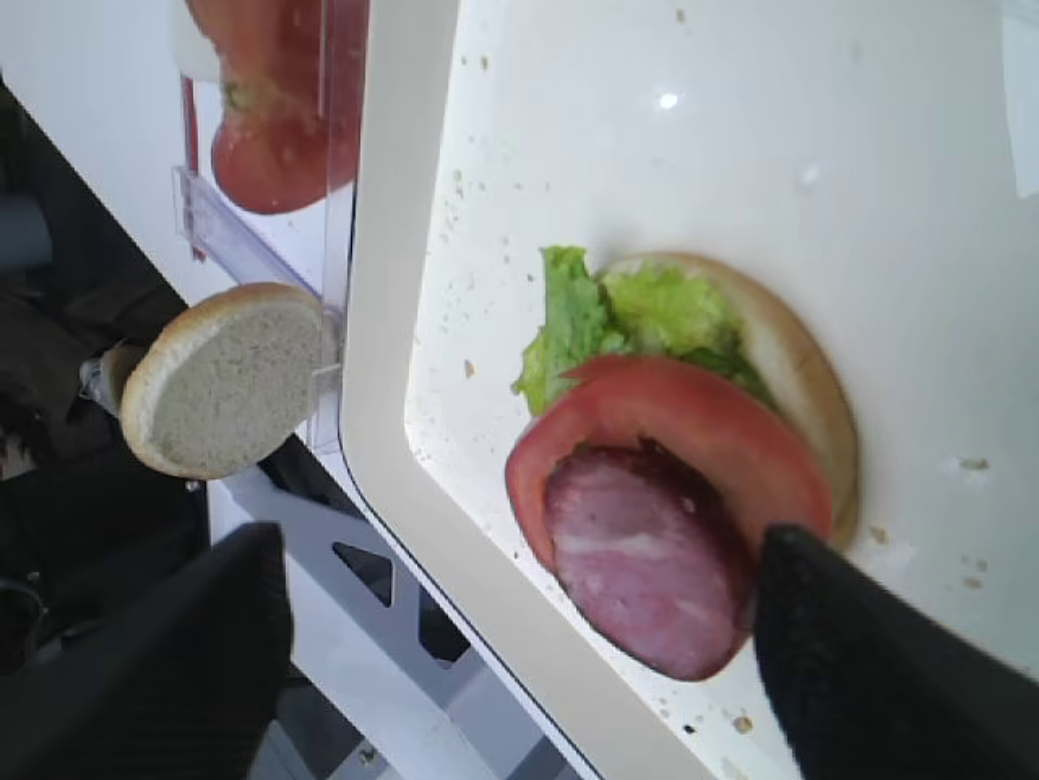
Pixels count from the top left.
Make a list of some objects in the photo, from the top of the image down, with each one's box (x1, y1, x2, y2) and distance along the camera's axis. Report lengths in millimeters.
- white tray: [341, 0, 1039, 780]; 153 mm
- clear plastic holder: [174, 0, 367, 453]; 337 mm
- red tomato slice: [187, 0, 369, 115]; 234 mm
- red tomato slice: [213, 107, 359, 214]; 250 mm
- green lettuce leaf: [513, 247, 627, 416]; 197 mm
- green lettuce leaf: [602, 266, 740, 358]; 177 mm
- green lettuce leaf: [597, 328, 636, 354]; 188 mm
- red tomato slice: [507, 356, 831, 572]; 160 mm
- red ham slice: [545, 448, 755, 681]; 171 mm

